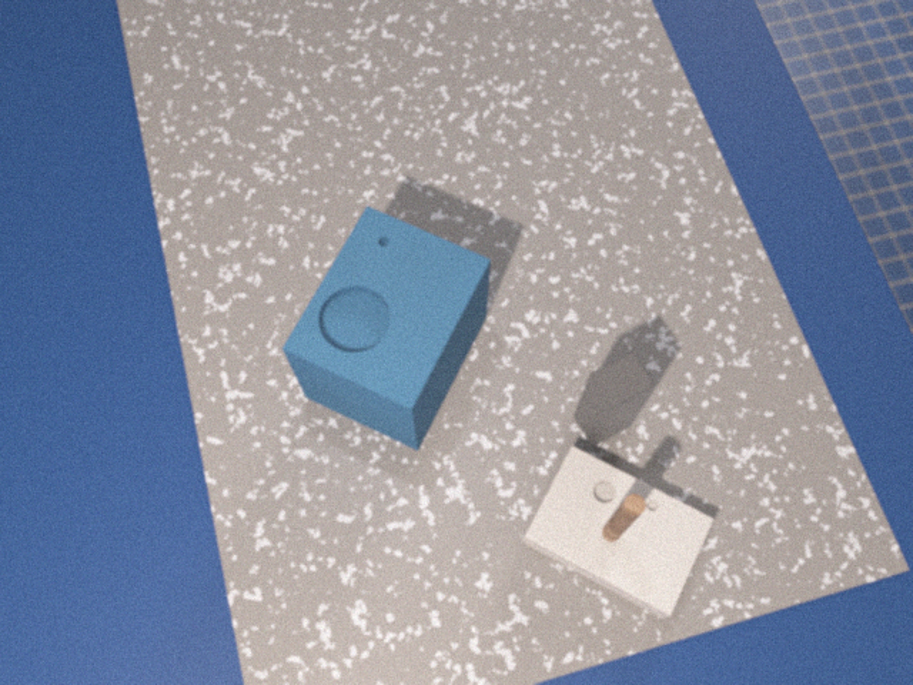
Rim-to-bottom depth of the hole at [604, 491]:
4 millimeters
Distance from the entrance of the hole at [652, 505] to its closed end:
3 millimeters
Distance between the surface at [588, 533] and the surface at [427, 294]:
139 millimeters
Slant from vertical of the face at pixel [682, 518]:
90 deg
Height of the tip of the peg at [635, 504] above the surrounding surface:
65 millimeters
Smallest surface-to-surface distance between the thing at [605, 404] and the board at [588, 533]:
9 millimeters
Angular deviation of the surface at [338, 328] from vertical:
90 deg
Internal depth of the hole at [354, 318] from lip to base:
6 millimeters
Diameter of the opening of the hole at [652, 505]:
5 millimeters
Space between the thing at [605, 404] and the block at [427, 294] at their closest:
65 millimeters
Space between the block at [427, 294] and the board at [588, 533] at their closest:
69 millimeters
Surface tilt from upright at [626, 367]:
90 deg
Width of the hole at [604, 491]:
11 millimeters
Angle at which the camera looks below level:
68 deg
